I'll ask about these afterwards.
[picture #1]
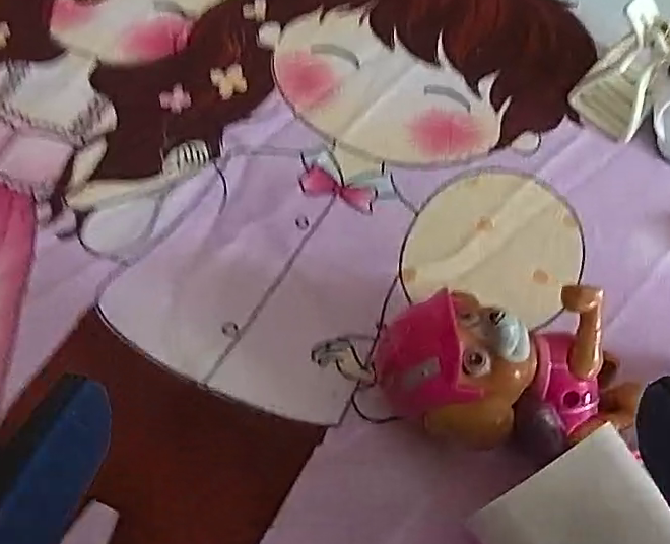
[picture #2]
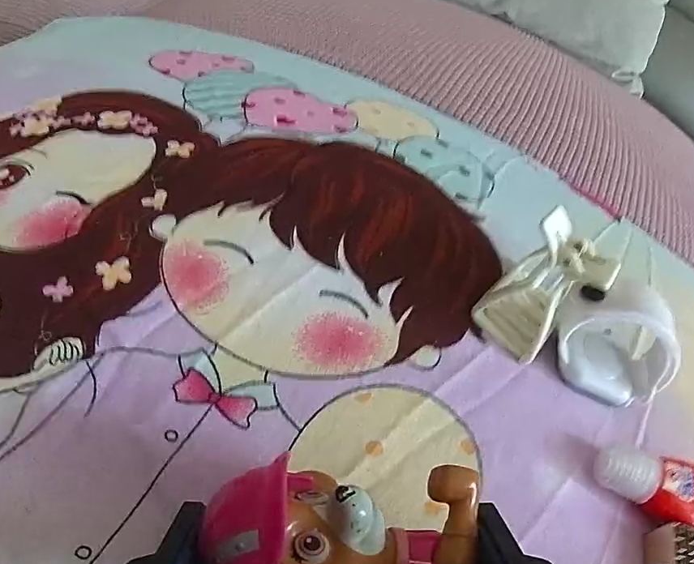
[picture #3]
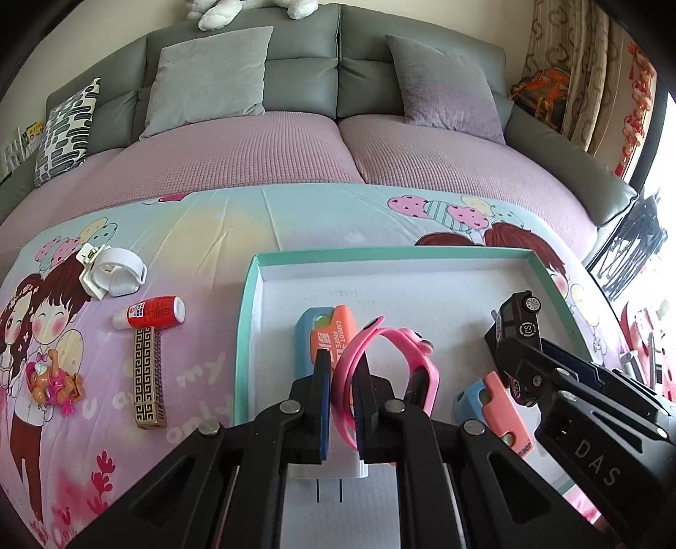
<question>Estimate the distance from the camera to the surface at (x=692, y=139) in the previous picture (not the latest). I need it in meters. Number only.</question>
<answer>0.713</answer>
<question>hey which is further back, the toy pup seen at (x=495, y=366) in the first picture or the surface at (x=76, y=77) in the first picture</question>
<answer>surface at (x=76, y=77) in the first picture</answer>
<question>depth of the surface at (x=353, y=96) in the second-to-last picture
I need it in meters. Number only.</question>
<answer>0.307</answer>
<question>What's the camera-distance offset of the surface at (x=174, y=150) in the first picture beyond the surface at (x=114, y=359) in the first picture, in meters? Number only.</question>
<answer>0.036</answer>
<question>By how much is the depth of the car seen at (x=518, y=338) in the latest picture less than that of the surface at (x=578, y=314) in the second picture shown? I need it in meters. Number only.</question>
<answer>0.047</answer>
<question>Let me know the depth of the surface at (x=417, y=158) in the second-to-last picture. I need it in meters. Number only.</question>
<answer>0.264</answer>
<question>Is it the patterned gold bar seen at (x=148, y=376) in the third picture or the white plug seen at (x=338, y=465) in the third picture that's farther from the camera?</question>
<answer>patterned gold bar</answer>
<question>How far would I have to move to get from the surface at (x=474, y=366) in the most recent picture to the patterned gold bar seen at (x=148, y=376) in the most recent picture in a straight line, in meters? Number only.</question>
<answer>0.246</answer>
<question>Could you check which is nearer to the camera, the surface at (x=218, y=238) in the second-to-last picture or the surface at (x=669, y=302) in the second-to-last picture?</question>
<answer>surface at (x=218, y=238) in the second-to-last picture</answer>
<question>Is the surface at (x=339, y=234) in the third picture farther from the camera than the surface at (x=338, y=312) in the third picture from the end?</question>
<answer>Yes.</answer>
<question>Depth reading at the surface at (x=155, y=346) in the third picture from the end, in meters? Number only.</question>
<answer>0.179</answer>
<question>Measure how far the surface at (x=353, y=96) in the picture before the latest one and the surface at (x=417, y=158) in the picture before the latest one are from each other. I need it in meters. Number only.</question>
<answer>0.076</answer>
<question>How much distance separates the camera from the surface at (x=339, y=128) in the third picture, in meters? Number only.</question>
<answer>0.703</answer>
